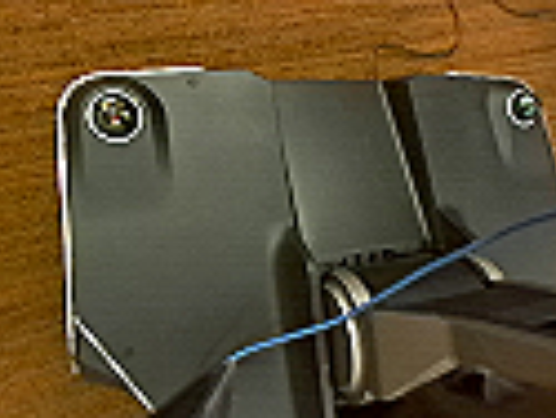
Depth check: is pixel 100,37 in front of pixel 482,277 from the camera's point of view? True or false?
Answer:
false
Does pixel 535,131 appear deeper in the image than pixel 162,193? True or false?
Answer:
true
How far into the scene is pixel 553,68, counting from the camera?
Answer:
94.4 cm
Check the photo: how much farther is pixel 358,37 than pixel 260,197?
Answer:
26.4 cm
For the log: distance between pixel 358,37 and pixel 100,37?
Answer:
43.8 cm
